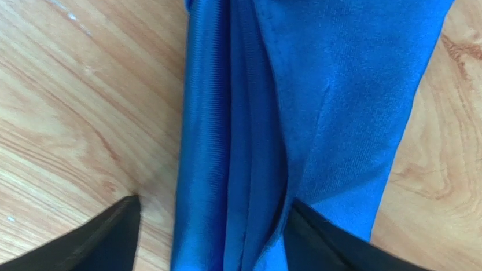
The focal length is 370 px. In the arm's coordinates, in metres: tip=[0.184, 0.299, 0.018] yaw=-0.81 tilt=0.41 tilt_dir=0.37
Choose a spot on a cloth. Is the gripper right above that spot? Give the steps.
Cloth: at (315, 25)
Where the gripper would land: (207, 204)
Gap right in the image ≈ 0.034 m
Gap up in the image ≈ 0.068 m
Image right, in the arm's axes = (cos(yaw), sin(yaw)) = (cos(-0.81), sin(-0.81)) = (0.689, -0.724)
Image up, in the arm's axes = (-sin(yaw), cos(yaw)) = (0.724, 0.689)
Move = gap right * image right + gap up * image up = 0.034 * (0.689, -0.724) + 0.068 * (0.724, 0.689) = (0.073, 0.022) m
Goal = tip + move = (0.184, 0.299) + (0.073, 0.022) = (0.257, 0.321) m
Length of the move = sqrt(0.073^2 + 0.022^2) = 0.076 m
Lined up (within 0.02 m)? 0.076 >= 0.02, so no
